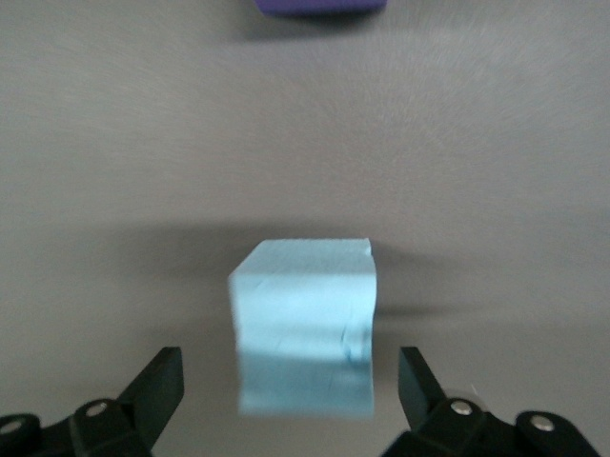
quick check: the spot at pixel column 581, row 326 or the blue block near column 306, row 313 closer to cam?

the blue block near column 306, row 313

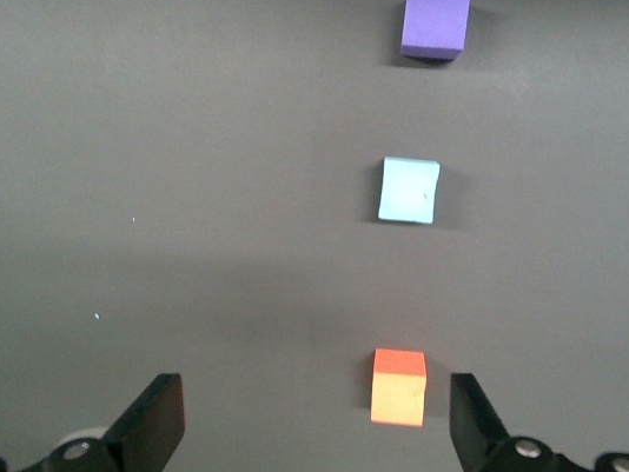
quick check: the orange block near column 398, row 387 or the spot at pixel column 338, row 450 closer to cam?

the orange block near column 398, row 387

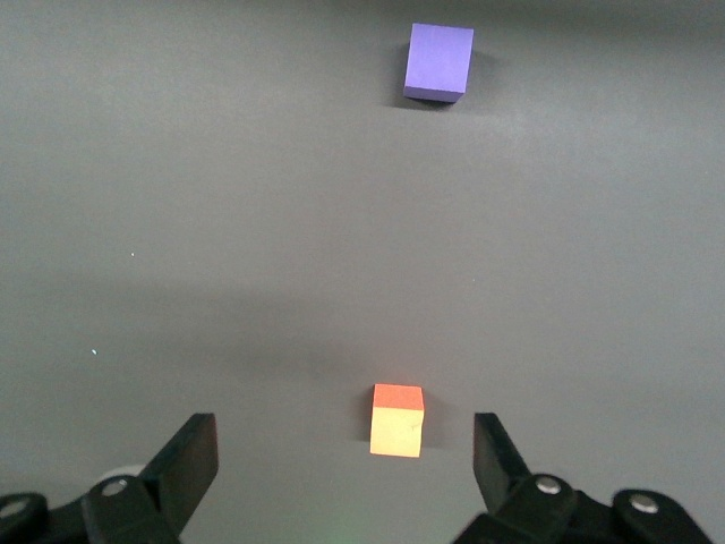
quick check: the spot at pixel column 59, row 402 or the orange block near column 398, row 421 closer to cam?

the orange block near column 398, row 421

